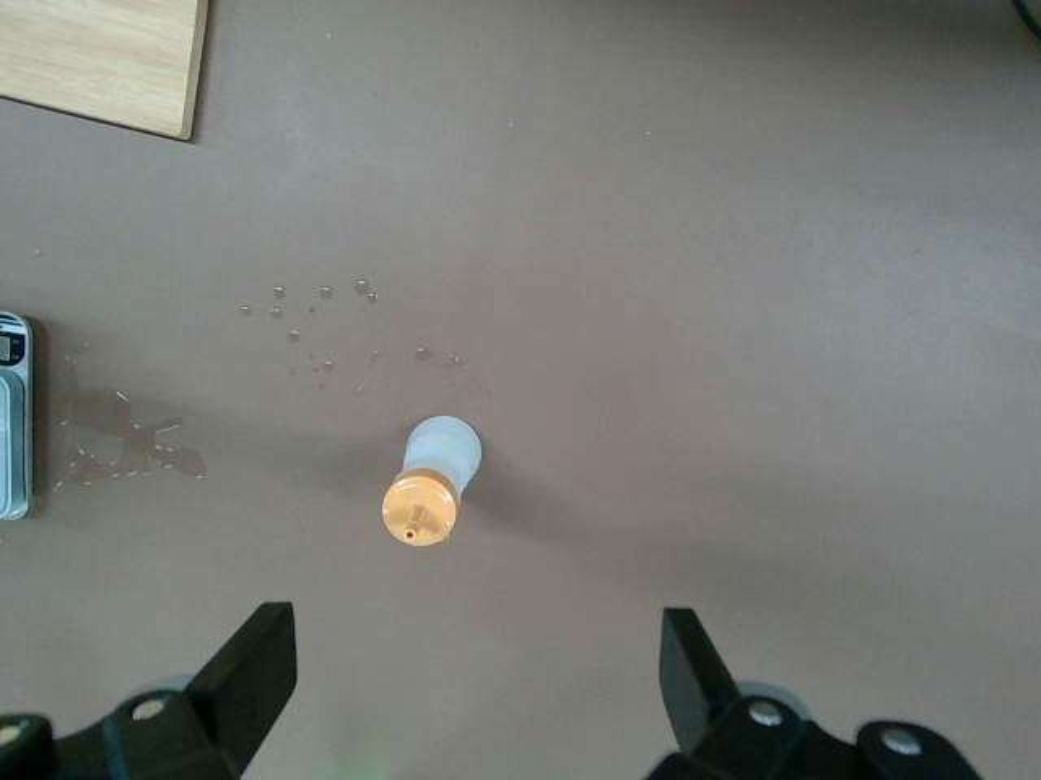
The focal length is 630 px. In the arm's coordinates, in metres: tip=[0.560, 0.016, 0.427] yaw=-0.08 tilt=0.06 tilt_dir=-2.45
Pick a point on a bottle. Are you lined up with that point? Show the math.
Bottle: pixel (425, 496)
Going straight down, the gripper lands at: (527, 384)
Offset right in the picture ≈ -0.068 m
Offset up in the picture ≈ -0.057 m
Picture right, in the arm's axes = (cos(yaw), sin(yaw)) = (cos(-0.08), sin(-0.08)) = (0.997, -0.080)
Picture up, in the arm's axes = (-sin(yaw), cos(yaw)) = (0.080, 0.997)
Move = offset right × picture right + offset up × picture up = -0.068 × (0.997, -0.080) + (-0.057) × (0.080, 0.997) = (-0.072, -0.051) m
New position = tip + move = (0.560, 0.016) + (-0.072, -0.051) = (0.488, -0.035) m
Distance to move = √((-0.072)² + (-0.051)²) = 0.088 m
Lined up (within 0.02 m)? 0.088 ≥ 0.02, so no
